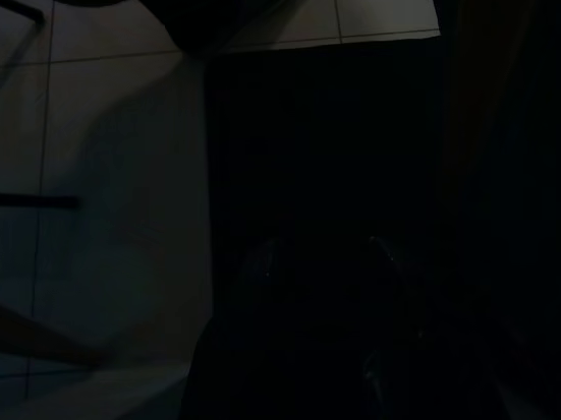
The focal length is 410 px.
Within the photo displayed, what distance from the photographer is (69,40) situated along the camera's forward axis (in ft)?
2.884

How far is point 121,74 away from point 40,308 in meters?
0.484

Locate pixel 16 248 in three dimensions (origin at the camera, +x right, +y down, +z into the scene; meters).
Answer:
(-0.502, 0.074, 0.793)

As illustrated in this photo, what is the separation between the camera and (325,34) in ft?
2.762

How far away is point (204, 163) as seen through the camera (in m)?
0.800

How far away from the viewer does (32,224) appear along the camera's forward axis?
0.801 metres

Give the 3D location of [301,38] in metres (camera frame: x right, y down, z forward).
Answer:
(0.045, -0.359, 0.843)

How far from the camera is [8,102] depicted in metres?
0.857

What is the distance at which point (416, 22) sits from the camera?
2.737ft

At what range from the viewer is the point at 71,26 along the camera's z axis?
0.886m

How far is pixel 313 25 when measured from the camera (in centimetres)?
84.9

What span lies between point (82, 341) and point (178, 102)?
0.486 meters

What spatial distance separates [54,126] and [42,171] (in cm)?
9.5

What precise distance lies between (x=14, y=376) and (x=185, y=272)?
346mm

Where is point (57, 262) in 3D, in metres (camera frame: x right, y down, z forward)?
(-0.419, 0.099, 0.782)

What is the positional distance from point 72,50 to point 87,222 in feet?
1.239

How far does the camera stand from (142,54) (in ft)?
2.822

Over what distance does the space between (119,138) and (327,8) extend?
1.672 feet
